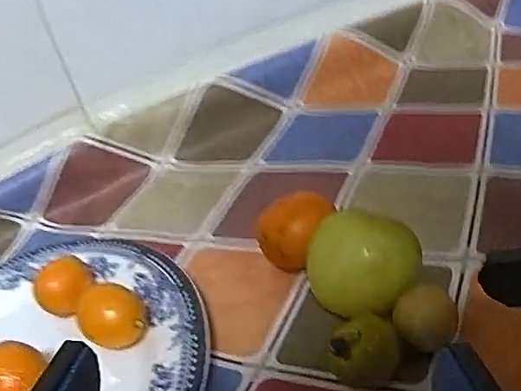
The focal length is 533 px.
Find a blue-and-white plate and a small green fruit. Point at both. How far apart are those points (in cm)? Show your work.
Blue-and-white plate: at (175, 374), depth ≈ 22.0 cm
Small green fruit: at (364, 348), depth ≈ 19.2 cm
Offset in the image plane ≈ 7.8 cm
Depth offset = 22.0 - 19.2 = 2.8 cm
Straight-line distance = √(offset in the image plane² + depth offset²) = √(7.8² + 2.8²) = 8.3 cm
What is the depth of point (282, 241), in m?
0.252
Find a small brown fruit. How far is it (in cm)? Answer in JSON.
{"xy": [427, 313], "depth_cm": 19.7}
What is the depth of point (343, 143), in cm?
35.9
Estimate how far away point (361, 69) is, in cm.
41.8
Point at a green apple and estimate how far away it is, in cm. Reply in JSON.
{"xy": [364, 260], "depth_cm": 21.0}
